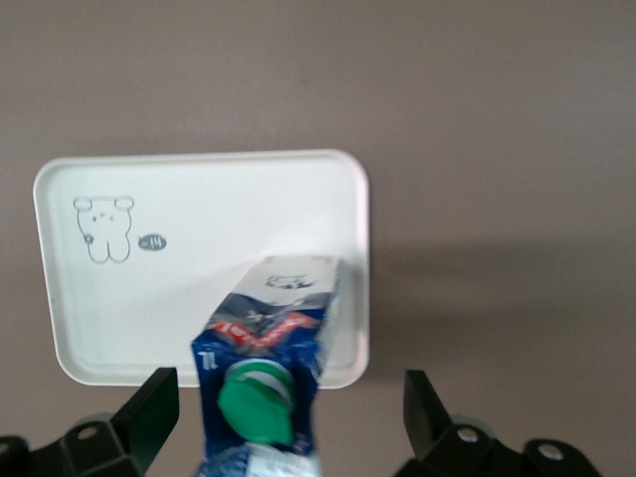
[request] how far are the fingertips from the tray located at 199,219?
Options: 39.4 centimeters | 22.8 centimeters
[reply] 22.8 centimeters
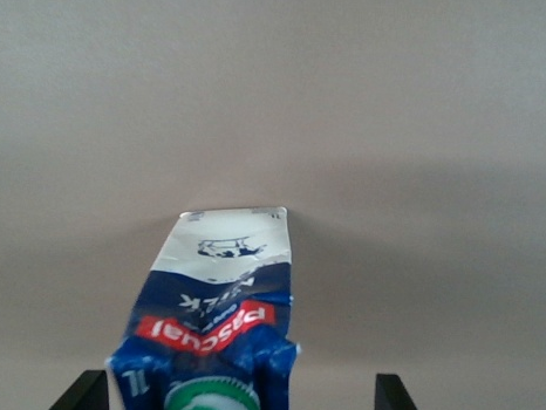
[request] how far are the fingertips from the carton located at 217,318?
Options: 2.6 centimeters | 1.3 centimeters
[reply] 2.6 centimeters
